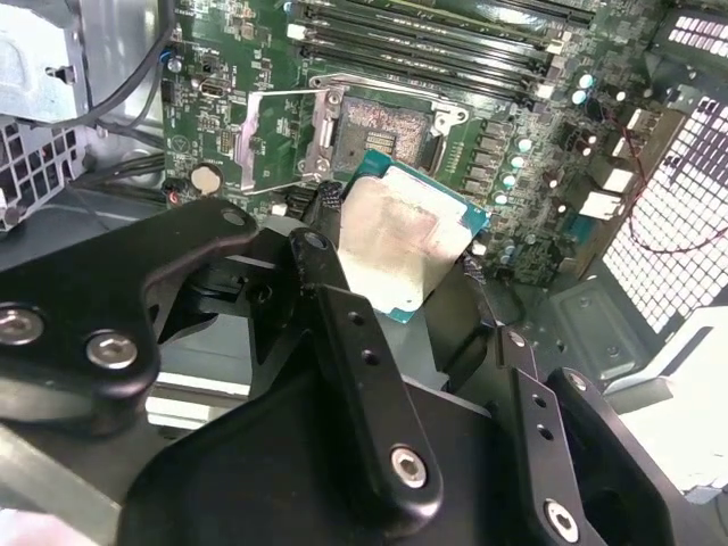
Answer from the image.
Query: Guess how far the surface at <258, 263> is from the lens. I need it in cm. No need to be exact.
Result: About 10 cm
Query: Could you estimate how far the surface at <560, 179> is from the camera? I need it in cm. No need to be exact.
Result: About 31 cm
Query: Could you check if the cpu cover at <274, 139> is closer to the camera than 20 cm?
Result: No
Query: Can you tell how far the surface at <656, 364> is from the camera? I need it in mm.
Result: About 231 mm
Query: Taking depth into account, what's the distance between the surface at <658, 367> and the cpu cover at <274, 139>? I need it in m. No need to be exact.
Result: About 0.26 m
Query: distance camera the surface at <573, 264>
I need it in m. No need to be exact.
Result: About 0.33 m
